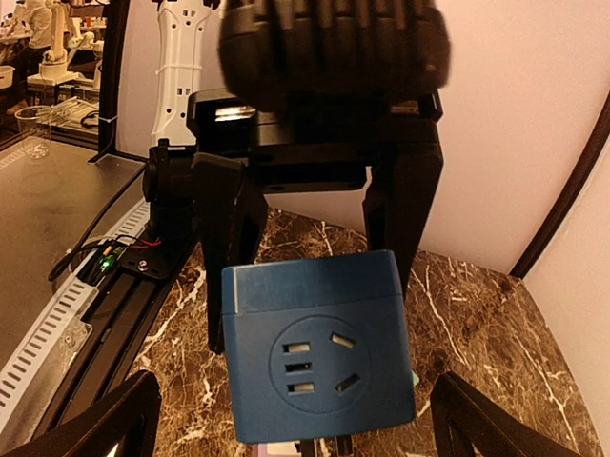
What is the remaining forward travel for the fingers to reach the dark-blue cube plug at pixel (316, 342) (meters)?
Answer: 0.008
